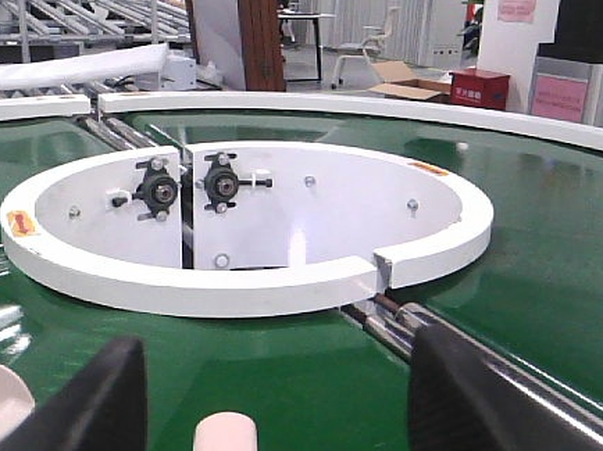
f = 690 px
<question>Is pixel (239, 31) in front of pixel (42, 321), as seen from the camera? Answer yes or no.</question>
<answer>no</answer>
<question>delta depth pixel (225, 77) vs pixel (335, 110)?</question>
<answer>approximately 584 millimeters</answer>
<question>What's the camera's distance to pixel (109, 404)?</question>
<answer>approximately 90 millimeters</answer>
<question>Work out how far pixel (407, 165) is from the camera's viewpoint.</question>
<answer>approximately 1104 millimeters</answer>
